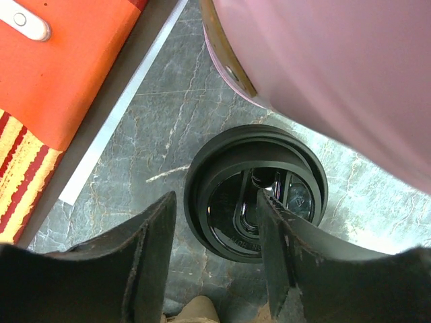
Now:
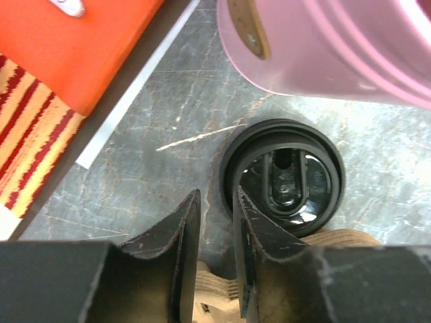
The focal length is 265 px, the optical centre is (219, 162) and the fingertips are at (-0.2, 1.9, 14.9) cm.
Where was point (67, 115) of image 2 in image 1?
[41, 151]
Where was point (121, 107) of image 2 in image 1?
[102, 137]
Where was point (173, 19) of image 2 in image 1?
[153, 35]
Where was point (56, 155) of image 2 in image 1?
[34, 195]
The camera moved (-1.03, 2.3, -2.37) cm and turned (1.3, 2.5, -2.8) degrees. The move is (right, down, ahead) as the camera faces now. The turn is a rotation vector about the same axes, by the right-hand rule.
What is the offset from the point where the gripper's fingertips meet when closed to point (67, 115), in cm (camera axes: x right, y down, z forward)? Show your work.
Same point in image 1: (41, 151)
Lens distortion: small
With the camera's turn undone = (41, 151) rotated by (-1.3, -2.5, 2.8) degrees = (25, 148)
Shift in x = 25 - 67 = -42 px
Pixels from centre = 25 - 219 = -194 px
Depth = (focal length · move right - pixels from centre · move ahead) / shift = (265 · (-1.03) - (-194) · (-2.37)) / (-42) = (-272.95 - 459.78) / (-42) = -732.73 / (-42) = 17.4 cm
Right of the camera = (x - centre x) · depth / focal length = (67 - 219) · 17.4 / 265 = -10.0 cm
Down from the camera = (y - centre y) · depth / focal length = (115 - 162) · 17.4 / 265 = -3.1 cm
Offset = (right, down, depth) - fingertips = (-10.0, -3.1, 17.4) - (-0.2, 1.9, 14.9) = (-9.8, -5.0, 2.5) cm
If I closed now, would that point be between the fingertips? no
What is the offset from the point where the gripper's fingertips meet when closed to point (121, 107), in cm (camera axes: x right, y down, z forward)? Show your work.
Same point in image 1: (102, 137)
Lens distortion: small
With the camera's turn undone = (102, 137) rotated by (-1.3, -2.5, 2.8) degrees = (89, 137)
Shift in x = 89 - 121 = -32 px
Pixels from centre = 89 - 219 = -130 px
Depth = (focal length · move right - pixels from centre · move ahead) / shift = (265 · (-1.03) - (-130) · (-2.37)) / (-32) = (-272.95 - 308.1) / (-32) = -581.05 / (-32) = 18.2 cm
Right of the camera = (x - centre x) · depth / focal length = (121 - 219) · 18.2 / 265 = -6.7 cm
Down from the camera = (y - centre y) · depth / focal length = (107 - 162) · 18.2 / 265 = -3.8 cm
Offset = (right, down, depth) - fingertips = (-6.7, -3.8, 18.2) - (-0.2, 1.9, 14.9) = (-6.5, -5.7, 3.3) cm
If I closed now, would that point be between the fingertips? no
